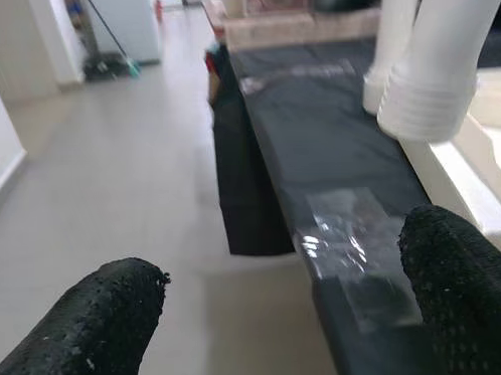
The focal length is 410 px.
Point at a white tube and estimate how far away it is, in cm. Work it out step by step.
Location: (432, 81)
Edge pixels: (406, 51), (475, 74)
Span in pixels = √((475 − 406)² + (74 − 51)²) = 73 px
True span ≈ 4.1 cm
Distance from the camera = focal length × true span / span in pixels = 410 × 4.1 / 73 = 23.0 cm
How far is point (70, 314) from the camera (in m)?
0.070
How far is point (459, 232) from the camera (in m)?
0.084
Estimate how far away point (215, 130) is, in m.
0.957
